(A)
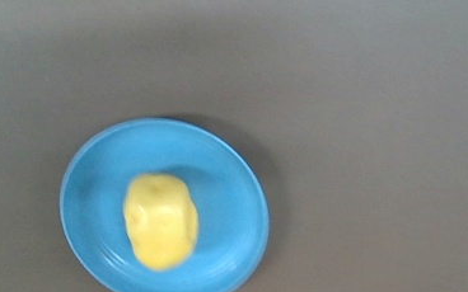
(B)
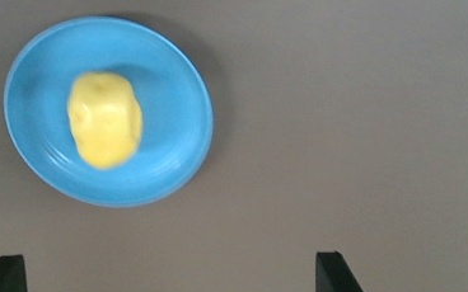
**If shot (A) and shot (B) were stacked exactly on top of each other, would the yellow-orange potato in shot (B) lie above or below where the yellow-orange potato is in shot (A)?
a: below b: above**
b

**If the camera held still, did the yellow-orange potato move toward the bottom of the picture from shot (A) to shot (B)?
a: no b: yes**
a

